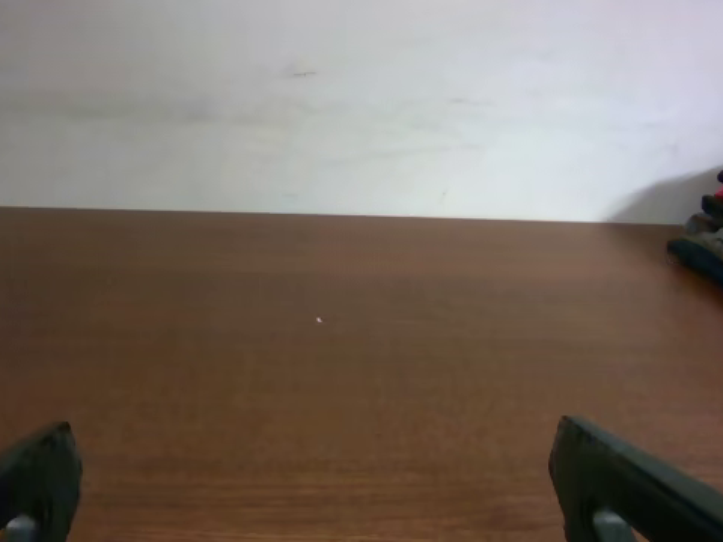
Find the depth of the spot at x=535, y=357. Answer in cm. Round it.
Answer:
It's roughly 40 cm from the lens.
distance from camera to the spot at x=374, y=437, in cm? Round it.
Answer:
It's roughly 32 cm from the lens.
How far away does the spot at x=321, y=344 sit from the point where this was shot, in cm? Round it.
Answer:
The depth is 40 cm.
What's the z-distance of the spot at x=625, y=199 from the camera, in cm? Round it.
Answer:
Roughly 65 cm.
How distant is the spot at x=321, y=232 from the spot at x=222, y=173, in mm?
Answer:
roughly 146 mm
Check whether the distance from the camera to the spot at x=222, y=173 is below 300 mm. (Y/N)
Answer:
N
